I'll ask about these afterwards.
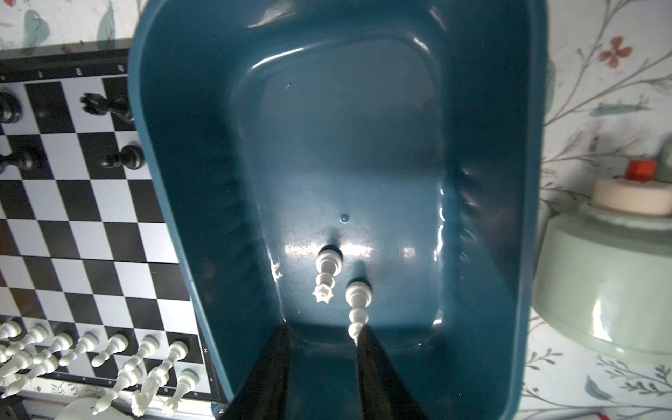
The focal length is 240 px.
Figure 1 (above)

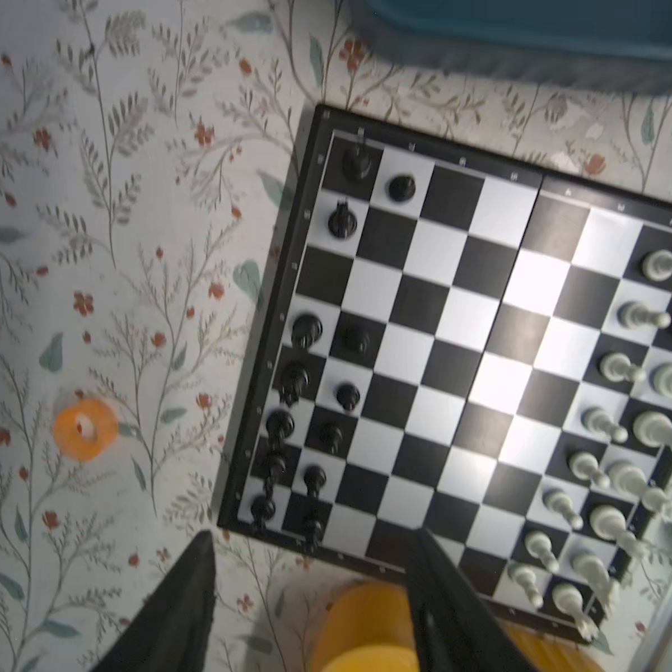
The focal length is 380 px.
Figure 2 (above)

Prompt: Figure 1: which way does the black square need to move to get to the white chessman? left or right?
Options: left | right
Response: right

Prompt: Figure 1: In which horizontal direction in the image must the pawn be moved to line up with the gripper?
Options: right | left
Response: right

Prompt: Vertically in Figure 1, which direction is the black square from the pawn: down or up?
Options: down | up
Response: up

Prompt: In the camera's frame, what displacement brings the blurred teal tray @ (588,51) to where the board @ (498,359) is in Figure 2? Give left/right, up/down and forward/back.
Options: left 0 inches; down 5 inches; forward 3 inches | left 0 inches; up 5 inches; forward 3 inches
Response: left 0 inches; down 5 inches; forward 3 inches

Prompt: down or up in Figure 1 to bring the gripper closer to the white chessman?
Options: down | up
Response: down

